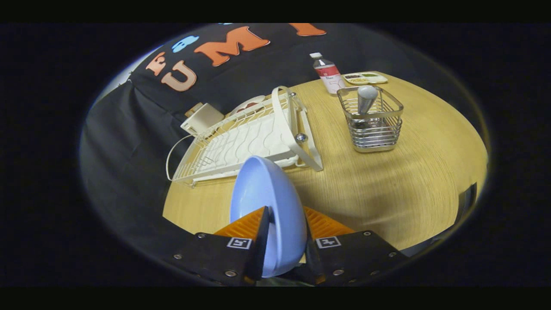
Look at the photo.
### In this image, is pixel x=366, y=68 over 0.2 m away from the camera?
Yes

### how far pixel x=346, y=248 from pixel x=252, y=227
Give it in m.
Approx. 0.074 m

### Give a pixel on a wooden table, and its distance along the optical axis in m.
x=388, y=189, 0.175 m

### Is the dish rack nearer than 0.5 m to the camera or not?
Yes

